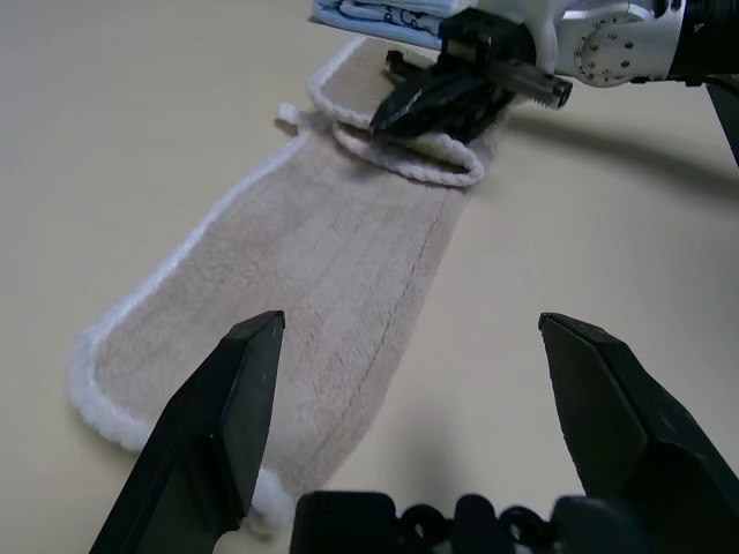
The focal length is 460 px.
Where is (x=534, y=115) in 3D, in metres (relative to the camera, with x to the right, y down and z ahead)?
(0.149, -0.153, 0.414)

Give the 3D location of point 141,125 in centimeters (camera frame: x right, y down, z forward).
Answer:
(-16.1, -11.1, 31.7)

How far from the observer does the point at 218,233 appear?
0.23 m

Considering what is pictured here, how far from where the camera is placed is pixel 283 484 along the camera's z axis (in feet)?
0.54

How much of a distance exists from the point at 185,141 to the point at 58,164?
0.08 metres

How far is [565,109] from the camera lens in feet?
1.43

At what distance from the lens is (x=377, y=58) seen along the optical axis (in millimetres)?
356

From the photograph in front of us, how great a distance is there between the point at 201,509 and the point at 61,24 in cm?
50.4

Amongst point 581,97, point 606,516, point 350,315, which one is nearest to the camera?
point 606,516

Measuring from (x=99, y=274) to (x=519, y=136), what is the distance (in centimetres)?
32.6

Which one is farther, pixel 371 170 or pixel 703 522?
pixel 371 170

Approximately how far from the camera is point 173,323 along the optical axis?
0.19m

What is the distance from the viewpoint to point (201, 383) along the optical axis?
88 mm

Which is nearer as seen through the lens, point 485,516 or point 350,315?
point 485,516

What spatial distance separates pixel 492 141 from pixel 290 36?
261 mm

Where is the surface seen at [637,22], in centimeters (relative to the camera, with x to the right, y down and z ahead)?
(17.3, -17.0, 29.3)

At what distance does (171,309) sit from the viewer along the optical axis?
0.20 meters

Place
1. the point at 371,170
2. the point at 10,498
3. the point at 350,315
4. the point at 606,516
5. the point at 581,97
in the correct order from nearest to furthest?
the point at 606,516 → the point at 10,498 → the point at 350,315 → the point at 371,170 → the point at 581,97

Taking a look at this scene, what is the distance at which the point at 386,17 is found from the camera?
1.651 ft

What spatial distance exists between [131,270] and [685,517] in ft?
0.76

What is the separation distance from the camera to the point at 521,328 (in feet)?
0.77

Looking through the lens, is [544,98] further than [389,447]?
Yes

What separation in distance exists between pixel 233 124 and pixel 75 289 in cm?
17.5
